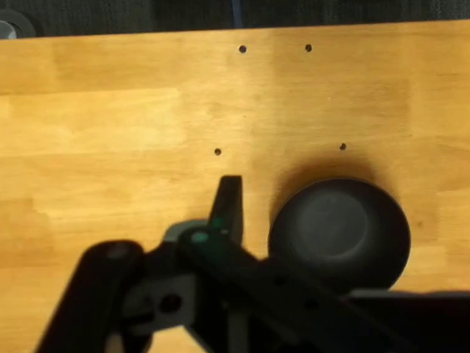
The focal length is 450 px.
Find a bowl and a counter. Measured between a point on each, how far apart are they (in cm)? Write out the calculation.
Bowl: pixel (335, 226), depth ≈ 59.2 cm
Counter: pixel (119, 124), depth ≈ 57.0 cm
Difference in the image plane ≈ 30.4 cm
Depth difference = 59.2 − 57.0 = 2.2 cm
Distance = √(difference in the image plane² + depth difference²) = √(30.4² + 2.2²) = 30.5 cm
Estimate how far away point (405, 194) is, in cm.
59.4
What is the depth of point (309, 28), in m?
0.55
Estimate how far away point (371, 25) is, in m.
0.55
